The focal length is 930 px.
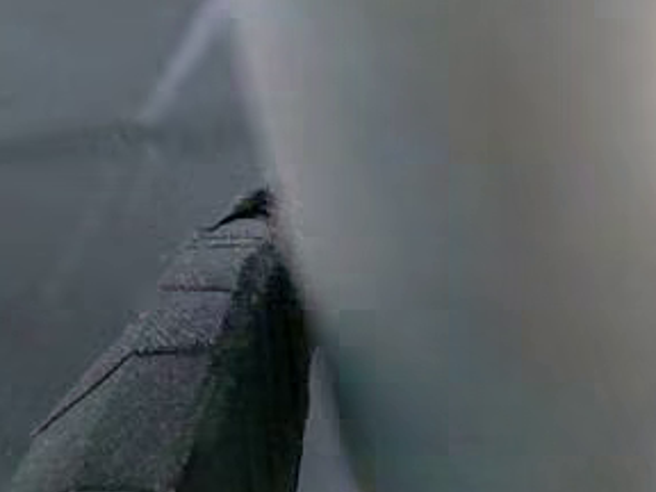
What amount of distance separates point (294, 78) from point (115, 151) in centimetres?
27.3

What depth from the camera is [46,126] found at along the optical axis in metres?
0.36

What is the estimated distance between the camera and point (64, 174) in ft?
1.08

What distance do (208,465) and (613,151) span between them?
0.04 metres

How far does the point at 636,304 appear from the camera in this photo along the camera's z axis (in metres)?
0.07

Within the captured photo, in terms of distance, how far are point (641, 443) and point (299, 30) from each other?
4.7 centimetres

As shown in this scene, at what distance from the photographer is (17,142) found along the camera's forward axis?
35.1 centimetres

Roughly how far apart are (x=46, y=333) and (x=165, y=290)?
0.638ft

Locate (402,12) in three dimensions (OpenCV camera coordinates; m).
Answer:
(0.005, -0.016, 0.063)

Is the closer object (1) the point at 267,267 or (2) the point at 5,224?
(1) the point at 267,267

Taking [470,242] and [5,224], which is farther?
[5,224]

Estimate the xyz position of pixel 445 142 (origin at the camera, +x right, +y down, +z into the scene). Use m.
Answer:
(0.009, -0.008, 0.067)

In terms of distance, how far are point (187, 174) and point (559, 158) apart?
0.26 metres

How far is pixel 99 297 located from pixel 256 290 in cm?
20.1

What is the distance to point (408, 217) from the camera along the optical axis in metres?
0.07

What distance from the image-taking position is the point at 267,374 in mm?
81

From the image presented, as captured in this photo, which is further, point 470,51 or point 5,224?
point 5,224

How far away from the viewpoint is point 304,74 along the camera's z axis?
0.07 meters

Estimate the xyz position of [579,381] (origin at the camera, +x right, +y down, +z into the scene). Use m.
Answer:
(0.021, 0.011, 0.077)

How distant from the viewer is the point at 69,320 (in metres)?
0.27

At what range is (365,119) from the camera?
0.07 meters
